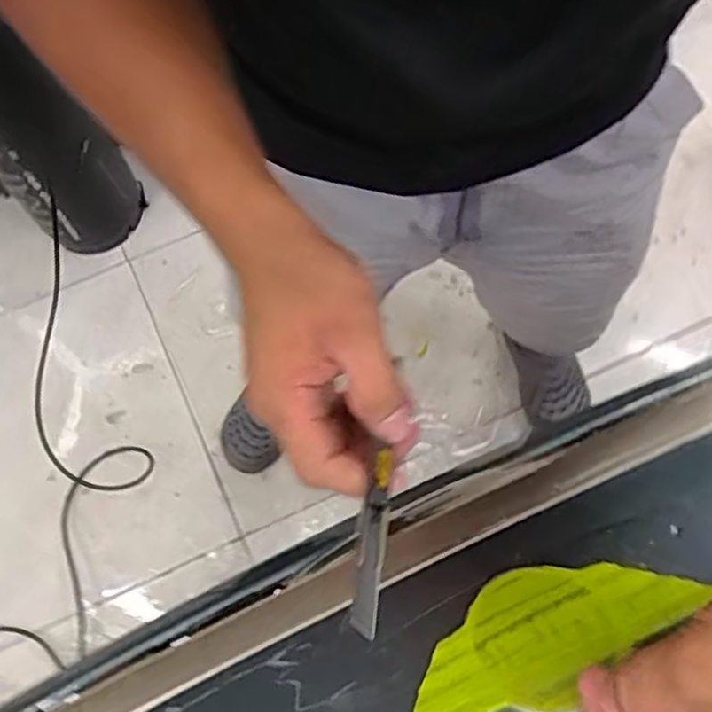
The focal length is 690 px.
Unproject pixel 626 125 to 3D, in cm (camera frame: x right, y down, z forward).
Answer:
(20.8, -17.7, 55.2)

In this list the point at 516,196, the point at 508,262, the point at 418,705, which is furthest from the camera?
the point at 508,262

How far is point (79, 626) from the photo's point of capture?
1.13 m

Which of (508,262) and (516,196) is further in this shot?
(508,262)

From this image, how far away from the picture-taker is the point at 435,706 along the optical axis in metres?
0.29

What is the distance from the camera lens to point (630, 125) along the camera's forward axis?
0.55m

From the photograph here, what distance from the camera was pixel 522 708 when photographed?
28.1cm

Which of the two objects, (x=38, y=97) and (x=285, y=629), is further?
(x=38, y=97)

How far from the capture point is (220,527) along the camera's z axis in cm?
120.7

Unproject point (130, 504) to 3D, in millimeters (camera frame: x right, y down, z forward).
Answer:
(-408, 268, 1209)

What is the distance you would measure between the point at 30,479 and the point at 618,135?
3.717 ft

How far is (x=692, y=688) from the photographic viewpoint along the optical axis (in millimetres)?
202

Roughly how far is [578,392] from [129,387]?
823mm

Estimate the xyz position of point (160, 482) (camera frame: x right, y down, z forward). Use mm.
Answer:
(-360, 233, 1230)

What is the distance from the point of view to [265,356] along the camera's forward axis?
0.989ft

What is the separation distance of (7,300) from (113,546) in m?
0.57

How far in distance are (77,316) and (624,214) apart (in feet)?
3.24

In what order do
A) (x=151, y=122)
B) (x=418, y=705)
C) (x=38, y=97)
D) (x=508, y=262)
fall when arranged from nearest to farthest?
(x=418, y=705) < (x=151, y=122) < (x=508, y=262) < (x=38, y=97)

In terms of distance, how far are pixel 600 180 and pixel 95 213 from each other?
98.2 centimetres

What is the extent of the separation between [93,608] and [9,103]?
2.684 feet

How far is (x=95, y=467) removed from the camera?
3.979 feet

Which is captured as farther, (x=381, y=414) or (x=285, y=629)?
(x=285, y=629)

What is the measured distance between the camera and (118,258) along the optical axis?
134.8cm
